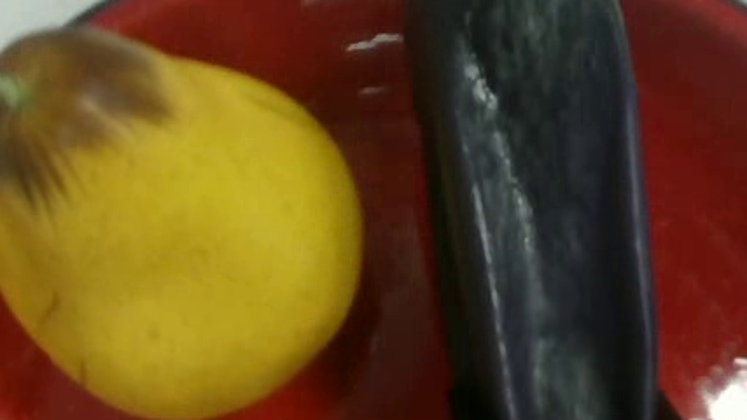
How far is the yellow pear at (167, 252) from me, looking through this camera?
Depth: 19.3 cm.
Is the width of the yellow pear at (167, 252) above 20 cm? (Y/N)
N.
